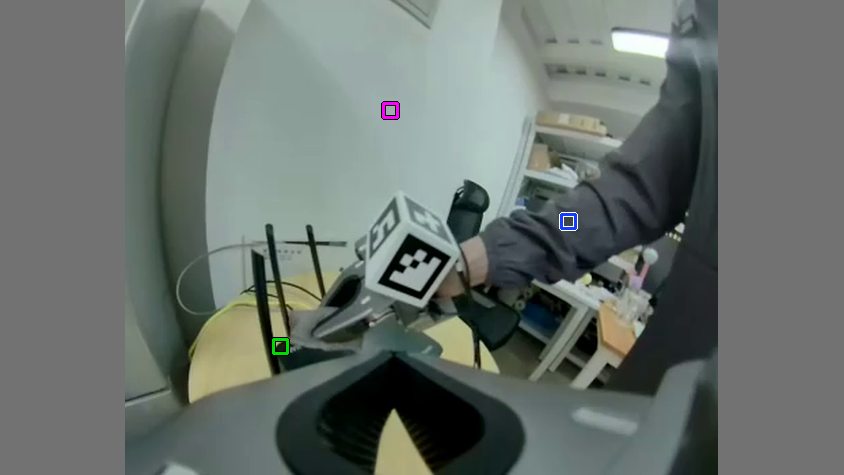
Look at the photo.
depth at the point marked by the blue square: 0.213m
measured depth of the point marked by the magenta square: 0.582m
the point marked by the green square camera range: 0.227m
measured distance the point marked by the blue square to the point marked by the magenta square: 0.582m
